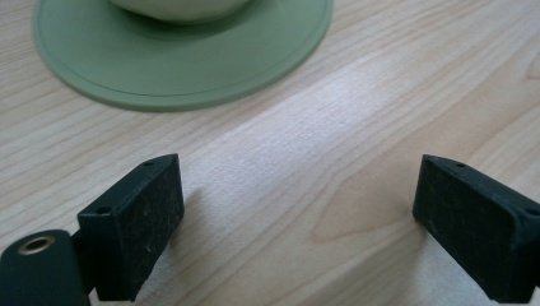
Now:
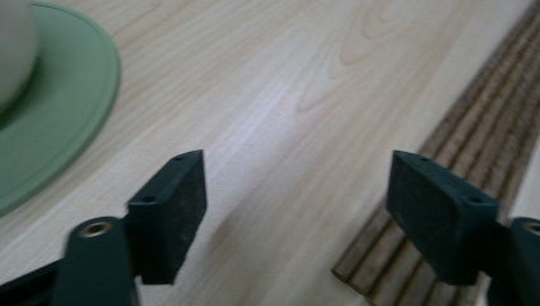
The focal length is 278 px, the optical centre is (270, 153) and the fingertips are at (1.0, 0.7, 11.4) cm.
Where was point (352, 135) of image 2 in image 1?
out of view
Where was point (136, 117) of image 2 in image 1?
[351, 45]
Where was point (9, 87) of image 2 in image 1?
out of view
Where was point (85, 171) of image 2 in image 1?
[304, 81]
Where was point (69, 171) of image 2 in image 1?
[287, 78]
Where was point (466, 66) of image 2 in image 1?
out of view
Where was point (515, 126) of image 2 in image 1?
out of view
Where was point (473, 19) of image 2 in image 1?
out of view
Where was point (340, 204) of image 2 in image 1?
out of view
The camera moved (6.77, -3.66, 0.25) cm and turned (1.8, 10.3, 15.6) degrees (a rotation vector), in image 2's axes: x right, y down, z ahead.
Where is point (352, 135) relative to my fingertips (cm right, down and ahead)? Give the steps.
In image 1: out of view, so can't triangulate
Depth by eye ≈ 13.8 cm
Right of the camera = (x - centre x) × depth / focal length = (352 - 270) × 13.8 / 278 = 4.1 cm
Down from the camera = (y - centre y) × depth / focal length = (135 - 153) × 13.8 / 278 = -0.9 cm
Offset = (right, down, depth) - fingertips = (4.1, -0.9, 13.8) - (1.0, 0.7, 11.4) = (3.1, -1.6, 2.4) cm
Between the fingers? no
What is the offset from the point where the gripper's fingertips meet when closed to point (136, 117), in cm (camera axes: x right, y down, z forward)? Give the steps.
In image 1: (351, 45)
Lens distortion: small
With the camera's turn undone = (351, 45) rotated by (-1.8, -10.3, -15.6) degrees = (270, 47)
Shift in x = 270 - 136 = 134 px
Pixels from centre = 270 - 270 = 0 px
Depth = (focal length × move right - pixels from centre × move ahead) / shift = (278 × 6.77 - 0 × 0.25) / 134 = (1882.06 - 0) / 134 = 1882.06 / 134 = 14.0 cm
Right of the camera = (x - centre x) × depth / focal length = (136 - 270) × 14.0 / 278 = -6.7 cm
Down from the camera = (y - centre y) × depth / focal length = (117 - 153) × 14.0 / 278 = -1.8 cm
Offset = (right, down, depth) - fingertips = (-6.7, -1.8, 14.0) - (1.0, 0.7, 11.4) = (-7.7, -2.5, 2.6) cm
Between the fingers? no
